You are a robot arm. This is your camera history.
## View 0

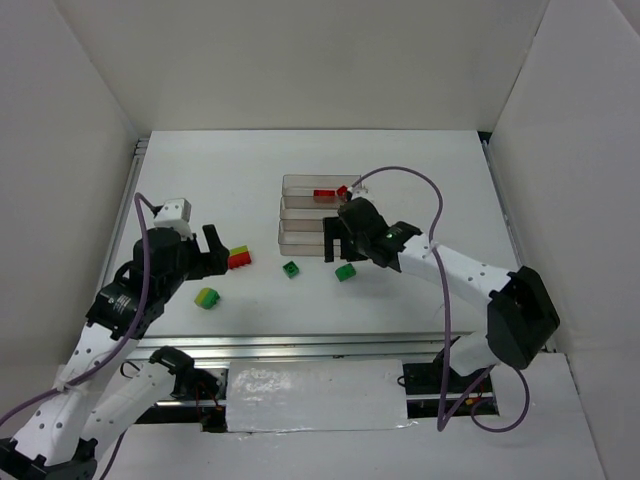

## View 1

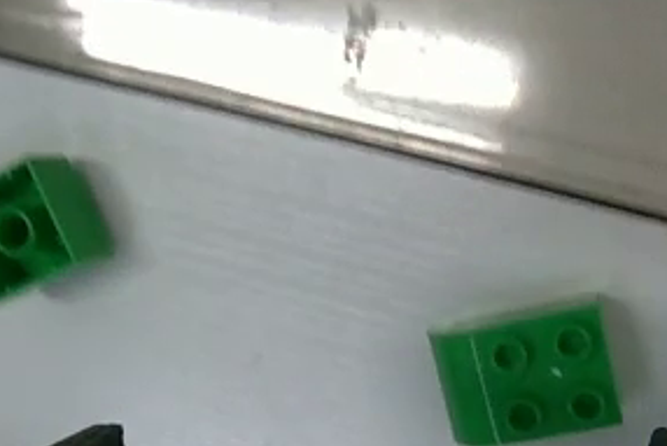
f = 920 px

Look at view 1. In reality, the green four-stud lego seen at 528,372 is 32 millimetres wide.
